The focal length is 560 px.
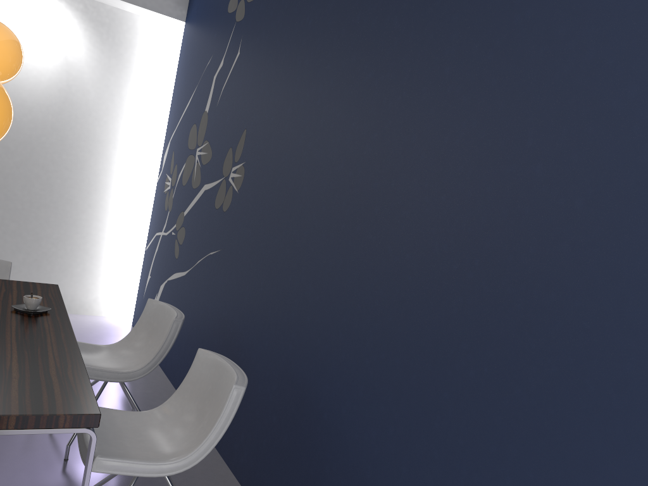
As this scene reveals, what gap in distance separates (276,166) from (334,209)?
769mm

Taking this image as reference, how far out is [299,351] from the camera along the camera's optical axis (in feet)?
8.91

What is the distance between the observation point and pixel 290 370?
9.10ft

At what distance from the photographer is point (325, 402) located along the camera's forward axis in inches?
96.5

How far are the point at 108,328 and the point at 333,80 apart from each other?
157 inches

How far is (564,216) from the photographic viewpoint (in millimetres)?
1538

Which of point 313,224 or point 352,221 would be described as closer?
point 352,221

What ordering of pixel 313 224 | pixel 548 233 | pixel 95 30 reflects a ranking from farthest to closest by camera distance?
pixel 95 30 > pixel 313 224 > pixel 548 233

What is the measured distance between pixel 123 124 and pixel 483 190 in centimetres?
497

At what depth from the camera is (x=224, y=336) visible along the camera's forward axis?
3.59 metres

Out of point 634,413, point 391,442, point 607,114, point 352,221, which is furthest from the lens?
point 352,221

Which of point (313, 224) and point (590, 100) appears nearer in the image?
point (590, 100)

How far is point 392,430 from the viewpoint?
80.3 inches

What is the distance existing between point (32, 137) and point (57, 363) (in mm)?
4100

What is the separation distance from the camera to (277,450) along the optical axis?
2768mm

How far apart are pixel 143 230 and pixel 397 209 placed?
14.9ft

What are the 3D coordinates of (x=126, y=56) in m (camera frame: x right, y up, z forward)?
(-2.05, 1.93, 5.82)

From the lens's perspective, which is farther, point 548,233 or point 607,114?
point 548,233

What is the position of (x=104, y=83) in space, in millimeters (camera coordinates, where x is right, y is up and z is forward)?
(-2256, 1633, 5757)

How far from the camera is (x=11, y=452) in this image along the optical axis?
2960mm

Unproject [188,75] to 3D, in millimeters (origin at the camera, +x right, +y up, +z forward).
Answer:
(-1283, 1589, 5329)

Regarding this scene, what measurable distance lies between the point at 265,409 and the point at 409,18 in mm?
2018

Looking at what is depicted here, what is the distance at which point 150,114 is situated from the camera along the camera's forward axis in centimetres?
602
